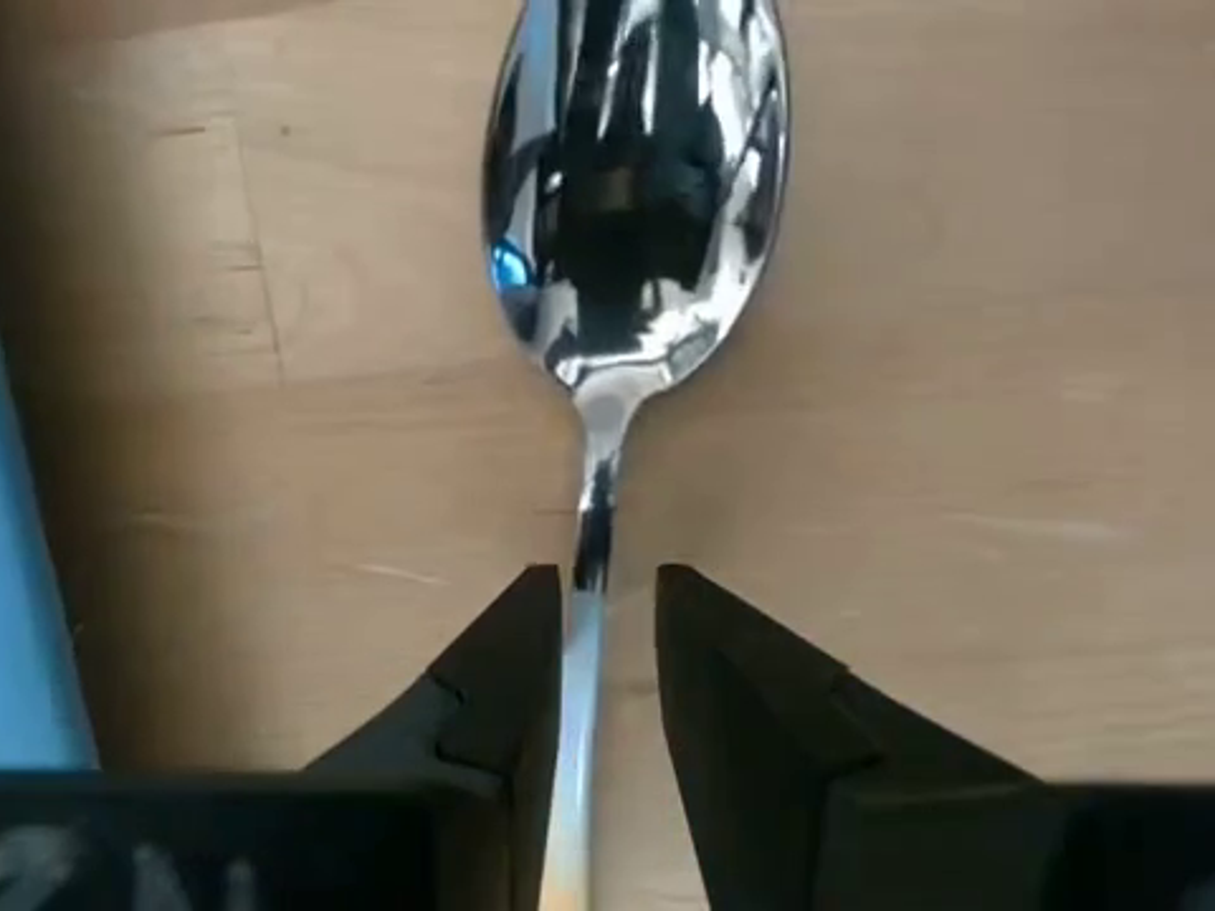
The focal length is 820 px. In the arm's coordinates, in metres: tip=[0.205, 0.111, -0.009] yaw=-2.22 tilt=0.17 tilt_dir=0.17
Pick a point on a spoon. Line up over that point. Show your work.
Spoon: pixel (641, 105)
Going straight down, the gripper lands at: (612, 588)
Gap right in the picture ≈ 0.002 m
Gap up in the picture ≈ 0.059 m
Picture right, in the arm's axes = (cos(yaw), sin(yaw)) = (cos(-2.22), sin(-2.22)) = (-0.605, -0.797)
Picture up, in the arm's axes = (-sin(yaw), cos(yaw)) = (0.797, -0.605)
Move = gap right · picture right + gap up · picture up = 0.002 · (-0.605, -0.797) + 0.059 · (0.797, -0.605) = (0.046, -0.037) m
Goal = tip + move = (0.205, 0.111) + (0.046, -0.037) = (0.251, 0.074) m
Length of the move = √(0.046² + (-0.037)²) = 0.059 m
Lined up before the move (within 0.02 m)? 0.059 ≥ 0.02, so no
